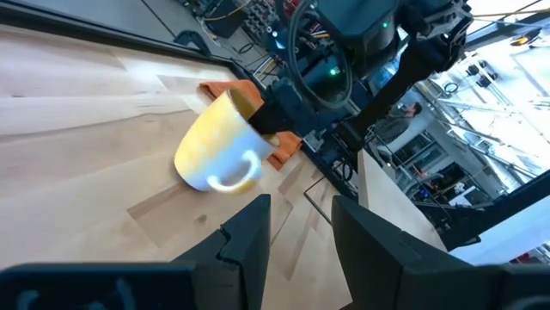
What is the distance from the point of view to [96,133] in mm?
280

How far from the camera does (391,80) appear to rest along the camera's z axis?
1.900ft

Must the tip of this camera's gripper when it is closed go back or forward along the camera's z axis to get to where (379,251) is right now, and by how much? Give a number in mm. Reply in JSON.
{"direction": "back", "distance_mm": 43}

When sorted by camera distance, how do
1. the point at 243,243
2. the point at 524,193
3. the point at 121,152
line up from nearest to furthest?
the point at 243,243
the point at 121,152
the point at 524,193

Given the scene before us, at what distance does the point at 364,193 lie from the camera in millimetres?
295

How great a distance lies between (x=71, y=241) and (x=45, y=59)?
21.2cm

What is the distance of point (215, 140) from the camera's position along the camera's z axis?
11.32 inches

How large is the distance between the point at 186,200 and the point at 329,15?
9.24 inches

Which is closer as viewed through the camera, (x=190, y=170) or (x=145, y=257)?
(x=145, y=257)

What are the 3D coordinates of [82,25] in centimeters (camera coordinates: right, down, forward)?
(-24.9, -16.9, 35.2)

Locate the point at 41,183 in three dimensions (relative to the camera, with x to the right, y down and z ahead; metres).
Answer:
(-0.181, 0.020, 0.211)

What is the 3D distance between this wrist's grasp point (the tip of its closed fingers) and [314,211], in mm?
442

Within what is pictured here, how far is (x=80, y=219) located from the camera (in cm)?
21.4

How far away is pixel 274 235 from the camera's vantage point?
0.389 metres

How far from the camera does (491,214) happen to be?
66.6cm

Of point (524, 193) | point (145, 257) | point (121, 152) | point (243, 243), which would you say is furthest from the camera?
point (524, 193)

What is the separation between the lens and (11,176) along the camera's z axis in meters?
0.200

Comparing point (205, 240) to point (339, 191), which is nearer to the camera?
point (205, 240)

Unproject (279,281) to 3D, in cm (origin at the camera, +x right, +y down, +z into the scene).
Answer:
(0.3, 14.9, 33.5)

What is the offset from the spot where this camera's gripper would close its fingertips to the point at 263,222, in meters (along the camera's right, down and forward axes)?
(-0.014, 0.000, -0.028)

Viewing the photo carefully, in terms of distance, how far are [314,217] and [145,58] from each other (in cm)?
40.1

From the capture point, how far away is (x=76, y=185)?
0.755ft

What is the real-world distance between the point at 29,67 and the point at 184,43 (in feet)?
1.196

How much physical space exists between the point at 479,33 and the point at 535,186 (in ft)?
10.268

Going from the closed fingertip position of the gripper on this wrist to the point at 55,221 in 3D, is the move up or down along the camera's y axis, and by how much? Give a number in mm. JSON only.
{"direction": "down", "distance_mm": 28}

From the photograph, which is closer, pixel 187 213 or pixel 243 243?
pixel 243 243

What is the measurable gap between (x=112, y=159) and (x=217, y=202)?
12.8 cm
